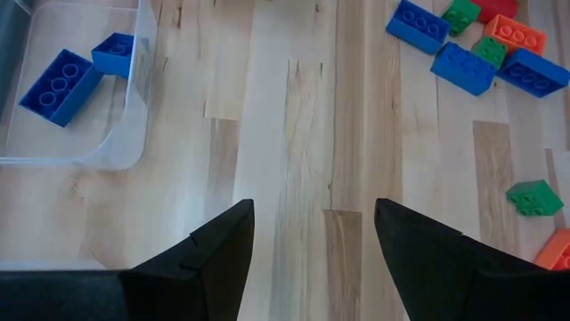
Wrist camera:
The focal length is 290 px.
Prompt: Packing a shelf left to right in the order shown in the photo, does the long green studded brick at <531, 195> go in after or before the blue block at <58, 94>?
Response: After.

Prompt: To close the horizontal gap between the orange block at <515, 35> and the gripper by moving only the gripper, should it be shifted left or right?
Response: Right.

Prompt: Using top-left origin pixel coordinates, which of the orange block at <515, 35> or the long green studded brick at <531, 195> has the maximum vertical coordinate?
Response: The long green studded brick.

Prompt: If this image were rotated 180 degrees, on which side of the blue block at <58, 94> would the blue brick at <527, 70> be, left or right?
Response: Left.

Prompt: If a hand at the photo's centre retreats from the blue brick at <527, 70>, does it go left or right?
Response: Left.

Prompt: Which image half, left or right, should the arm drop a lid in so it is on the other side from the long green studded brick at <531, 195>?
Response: Left.

